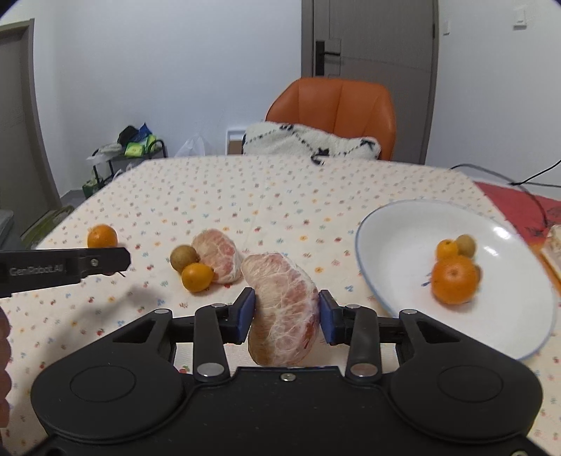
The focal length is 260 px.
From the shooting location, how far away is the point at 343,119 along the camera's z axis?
85.0 centimetres

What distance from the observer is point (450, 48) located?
1015 millimetres

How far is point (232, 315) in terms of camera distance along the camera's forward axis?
97 millimetres

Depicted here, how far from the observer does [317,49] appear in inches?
50.84

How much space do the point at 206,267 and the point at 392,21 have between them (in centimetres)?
174.5

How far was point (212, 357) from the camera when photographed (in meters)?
0.06

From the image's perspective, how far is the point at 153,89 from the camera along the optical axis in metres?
1.48

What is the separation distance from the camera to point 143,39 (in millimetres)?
1256

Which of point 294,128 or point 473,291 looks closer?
point 473,291

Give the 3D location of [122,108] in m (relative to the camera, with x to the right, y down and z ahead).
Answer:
(-1.276, -0.950, 1.551)

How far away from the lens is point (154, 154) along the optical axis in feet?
5.26

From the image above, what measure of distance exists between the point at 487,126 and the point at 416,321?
4.149ft

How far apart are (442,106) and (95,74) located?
8.309ft

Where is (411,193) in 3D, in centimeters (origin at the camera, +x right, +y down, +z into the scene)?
(18.8, -5.9, 36.5)

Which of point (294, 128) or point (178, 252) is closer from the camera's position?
point (178, 252)

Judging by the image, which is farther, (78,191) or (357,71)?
(78,191)

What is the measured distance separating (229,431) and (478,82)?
4.753 ft

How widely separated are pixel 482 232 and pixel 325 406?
11.10 inches

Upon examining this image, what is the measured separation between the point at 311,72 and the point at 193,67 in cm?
77.6

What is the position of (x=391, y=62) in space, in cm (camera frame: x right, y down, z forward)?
(63.7, -104.1, 127.9)

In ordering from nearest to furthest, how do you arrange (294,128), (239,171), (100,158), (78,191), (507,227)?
1. (507,227)
2. (239,171)
3. (294,128)
4. (100,158)
5. (78,191)

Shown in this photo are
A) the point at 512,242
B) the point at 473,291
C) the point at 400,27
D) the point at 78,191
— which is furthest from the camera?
the point at 78,191

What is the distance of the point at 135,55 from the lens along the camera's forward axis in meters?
1.32
